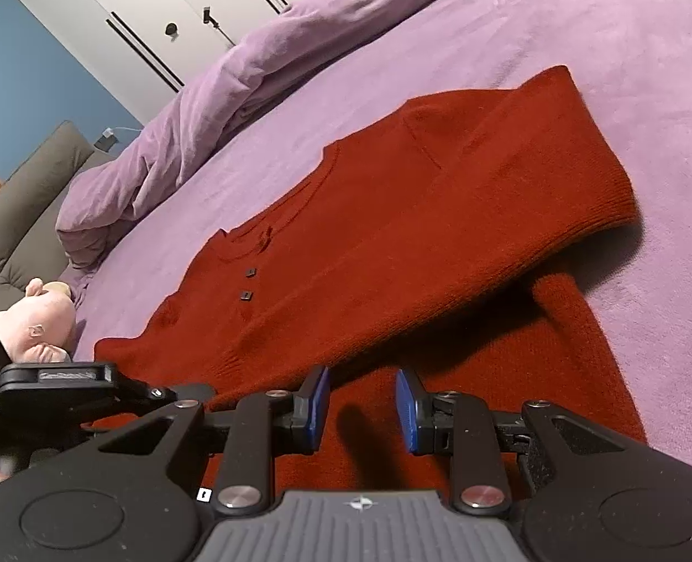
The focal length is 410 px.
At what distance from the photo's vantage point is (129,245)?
3.282 feet

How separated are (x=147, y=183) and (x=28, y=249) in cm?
81.6

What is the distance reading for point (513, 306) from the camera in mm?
155

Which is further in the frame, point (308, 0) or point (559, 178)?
point (308, 0)

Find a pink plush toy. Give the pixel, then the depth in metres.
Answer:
(47,319), 0.683 metres

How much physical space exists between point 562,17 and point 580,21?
0.096ft

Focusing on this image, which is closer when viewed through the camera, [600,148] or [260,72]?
[600,148]

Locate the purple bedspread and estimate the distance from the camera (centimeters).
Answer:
(688, 153), 14.8 centimeters

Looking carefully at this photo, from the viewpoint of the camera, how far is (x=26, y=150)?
1.606m

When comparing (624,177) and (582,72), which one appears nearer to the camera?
(624,177)

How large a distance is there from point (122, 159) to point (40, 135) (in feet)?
4.189

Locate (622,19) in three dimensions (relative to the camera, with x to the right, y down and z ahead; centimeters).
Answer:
(24.3, -23.4, 24.9)

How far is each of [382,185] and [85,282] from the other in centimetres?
122.6

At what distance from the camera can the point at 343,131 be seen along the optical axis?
18.44 inches

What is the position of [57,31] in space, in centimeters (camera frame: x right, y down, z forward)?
(-190.7, -162.2, 181.9)

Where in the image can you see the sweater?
(356, 258)

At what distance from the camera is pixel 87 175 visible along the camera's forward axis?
120.4cm

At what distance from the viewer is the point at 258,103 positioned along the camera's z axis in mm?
887

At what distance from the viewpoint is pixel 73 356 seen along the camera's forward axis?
2.427 feet

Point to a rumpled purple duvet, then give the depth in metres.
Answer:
[301,59], 0.797 metres

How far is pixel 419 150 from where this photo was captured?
0.316 meters
